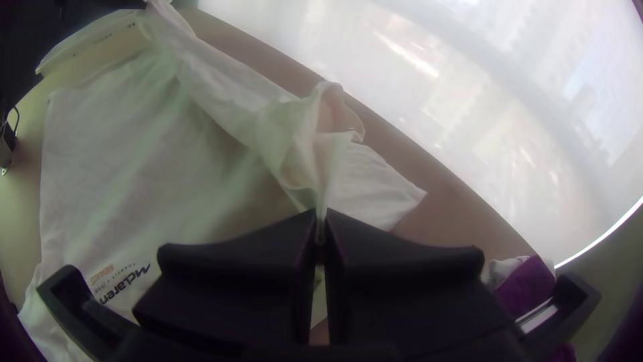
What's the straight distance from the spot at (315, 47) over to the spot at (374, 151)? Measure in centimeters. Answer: Close to 48.8 cm.
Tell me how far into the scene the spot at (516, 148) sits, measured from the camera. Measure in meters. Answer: Roughly 0.407 m from the viewpoint.
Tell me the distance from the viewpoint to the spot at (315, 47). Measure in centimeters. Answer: 66.7 cm.
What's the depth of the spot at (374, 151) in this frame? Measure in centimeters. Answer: Approximately 32.1 cm.
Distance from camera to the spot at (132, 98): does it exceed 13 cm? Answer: Yes.
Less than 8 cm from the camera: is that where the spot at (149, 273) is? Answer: No.
